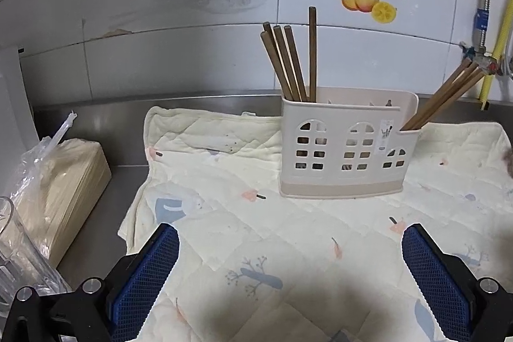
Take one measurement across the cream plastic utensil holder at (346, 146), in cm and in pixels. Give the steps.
Actual span: about 15.4 cm
Edge pixels: (348, 197), (352, 88)
Apparent span = sqrt((352 - 348)^2 + (197 - 88)^2) = 109 px
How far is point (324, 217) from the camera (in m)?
0.354
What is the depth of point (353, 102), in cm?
38.3
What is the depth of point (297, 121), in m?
0.329
